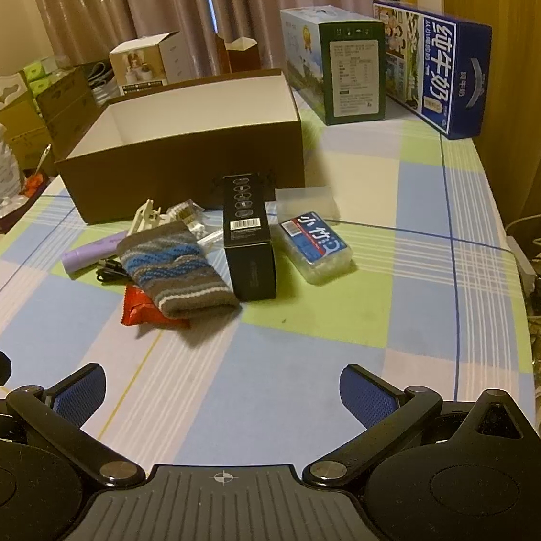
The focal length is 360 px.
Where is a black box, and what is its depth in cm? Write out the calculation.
Position in the image: (248, 251)
Endpoints: (223, 241), (270, 234)
Size in pixels = sqrt((270 - 223)**2 + (241 - 234)**2) = 48 px
True size ~ 4.3 cm
Depth = focal length * true size / size in pixels = 360 * 4.3 / 48 = 32.2 cm
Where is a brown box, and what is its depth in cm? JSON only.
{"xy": [166, 145], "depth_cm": 42.9}
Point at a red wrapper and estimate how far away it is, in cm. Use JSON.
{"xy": [140, 309], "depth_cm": 36.1}
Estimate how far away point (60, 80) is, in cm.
120.3
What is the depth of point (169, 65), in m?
0.697
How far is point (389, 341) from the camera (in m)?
0.315
